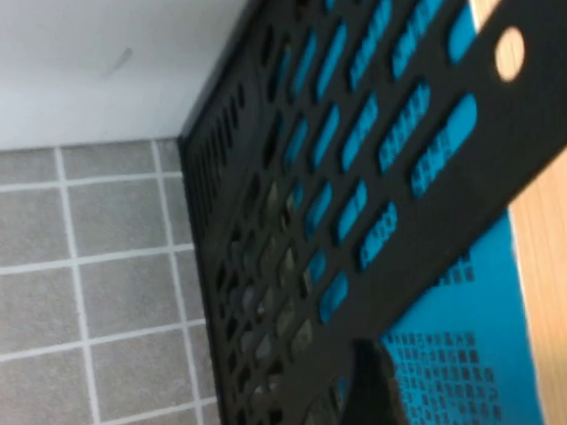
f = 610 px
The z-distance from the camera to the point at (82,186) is 35.3 centimetres.
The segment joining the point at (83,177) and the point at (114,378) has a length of 11.6 centimetres.
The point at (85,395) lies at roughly 32.3 centimetres from the camera.
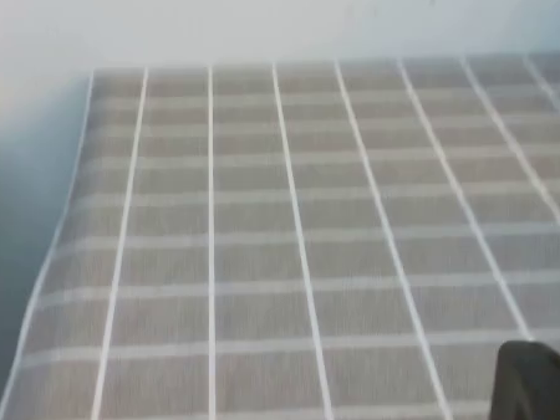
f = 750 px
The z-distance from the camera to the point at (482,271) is 39.8 centimetres.
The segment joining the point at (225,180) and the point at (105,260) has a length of 10.0 centimetres.
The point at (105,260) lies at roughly 40.4 centimetres from the camera.
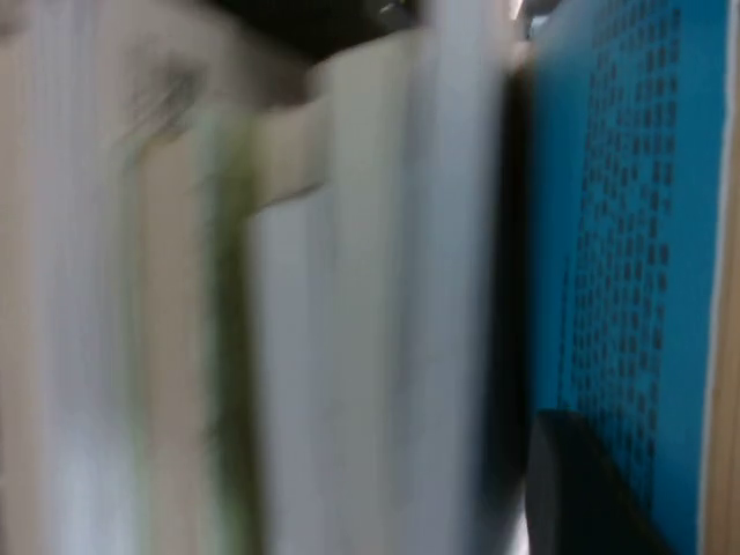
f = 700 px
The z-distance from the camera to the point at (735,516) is 7.7 centimetres.
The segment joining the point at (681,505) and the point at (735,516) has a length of 0.6 centimetres.
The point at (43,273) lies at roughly 17.9 centimetres from the camera.
